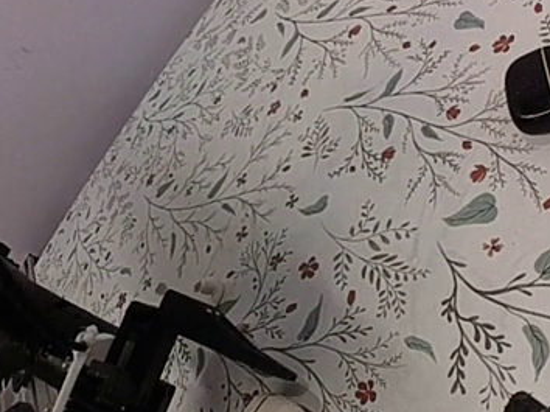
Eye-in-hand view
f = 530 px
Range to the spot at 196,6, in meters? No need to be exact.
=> 0.88
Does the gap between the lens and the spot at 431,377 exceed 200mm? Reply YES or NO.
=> YES.
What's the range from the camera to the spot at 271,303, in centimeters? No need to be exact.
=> 36
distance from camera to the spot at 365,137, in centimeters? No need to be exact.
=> 38
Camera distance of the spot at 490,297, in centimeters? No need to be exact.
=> 25
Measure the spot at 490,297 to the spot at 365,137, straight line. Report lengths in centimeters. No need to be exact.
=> 17
